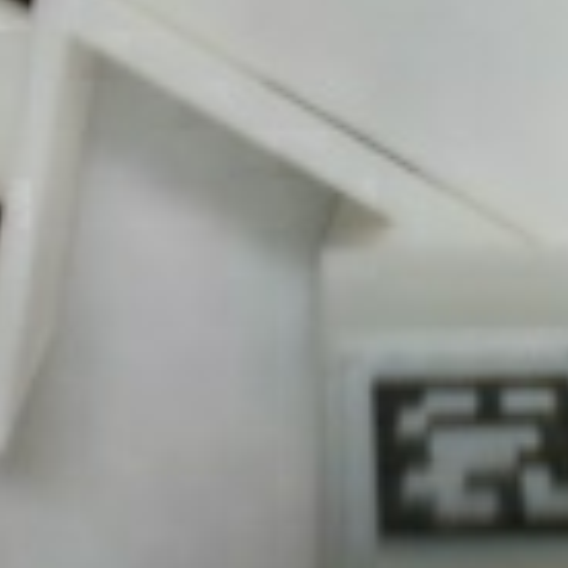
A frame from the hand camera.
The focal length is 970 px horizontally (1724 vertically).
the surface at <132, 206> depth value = 0.145 m
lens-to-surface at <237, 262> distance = 0.146 m
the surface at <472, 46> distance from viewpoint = 0.111 m
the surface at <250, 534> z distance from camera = 0.154 m
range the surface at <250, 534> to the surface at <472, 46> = 0.063 m
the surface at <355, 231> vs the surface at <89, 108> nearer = The surface at <355, 231>
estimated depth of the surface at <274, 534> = 0.154 m
